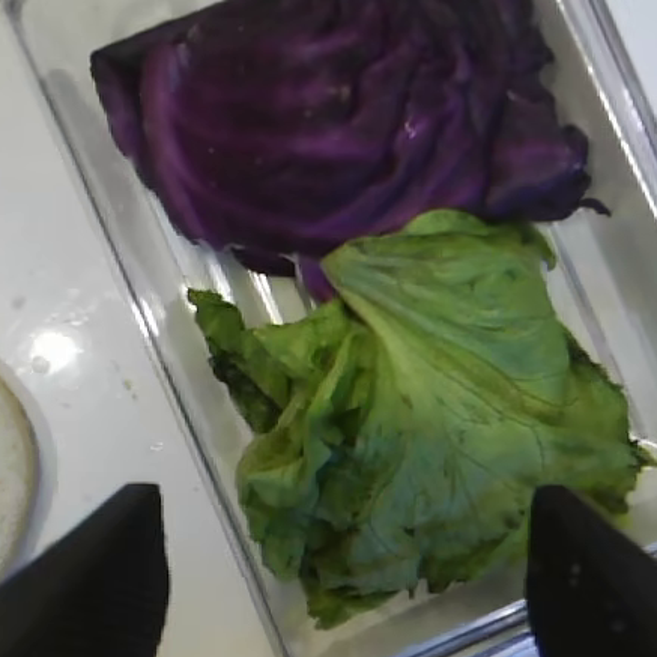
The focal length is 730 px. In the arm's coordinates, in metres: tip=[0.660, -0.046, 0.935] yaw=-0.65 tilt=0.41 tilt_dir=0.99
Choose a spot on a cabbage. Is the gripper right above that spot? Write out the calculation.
Cabbage: at (345, 127)
Going straight down, the gripper lands at: (352, 473)
Error right in the image ~ -0.003 m
Error up in the image ~ 0.087 m
Image right, in the arm's axes = (cos(yaw), sin(yaw)) = (cos(-0.65), sin(-0.65)) = (0.796, -0.605)
Image up, in the arm's axes = (-sin(yaw), cos(yaw)) = (0.605, 0.796)
Move = error right * image right + error up * image up = -0.003 * (0.796, -0.605) + 0.087 * (0.605, 0.796) = (0.050, 0.071) m
Goal = tip + move = (0.660, -0.046) + (0.050, 0.071) = (0.710, 0.025) m
Distance to move = sqrt(0.050**2 + 0.071**2) = 0.087 m
Lined up (within 0.02 m)? 0.087 >= 0.02, so no
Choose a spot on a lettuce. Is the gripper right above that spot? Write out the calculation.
Lettuce: at (427, 423)
Going straight down, the gripper lands at: (352, 473)
Error right in the image ~ 0.020 m
Error up in the image ~ 0.012 m
Image right, in the arm's axes = (cos(yaw), sin(yaw)) = (cos(-0.65), sin(-0.65)) = (0.796, -0.605)
Image up, in the arm's axes = (-sin(yaw), cos(yaw)) = (0.605, 0.796)
Move = error right * image right + error up * image up = 0.020 * (0.796, -0.605) + 0.012 * (0.605, 0.796) = (0.023, -0.003) m
Goal = tip + move = (0.660, -0.046) + (0.023, -0.003) = (0.683, -0.049) m
Distance to move = sqrt(0.023**2 + (-0.003)**2) = 0.023 m
Lined up (within 0.02 m)? 0.023 >= 0.02, so no
